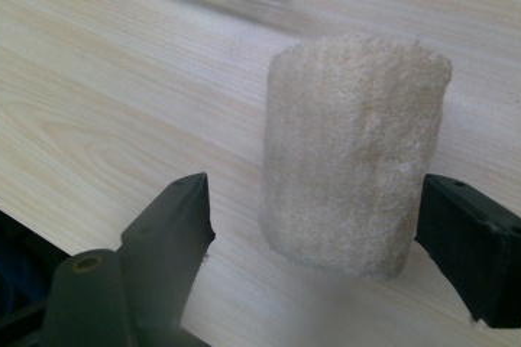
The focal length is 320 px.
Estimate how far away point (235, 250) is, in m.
0.177
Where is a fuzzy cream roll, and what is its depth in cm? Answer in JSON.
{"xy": [358, 86], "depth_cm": 9.8}
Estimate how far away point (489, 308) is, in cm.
6.9
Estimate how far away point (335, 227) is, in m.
0.111
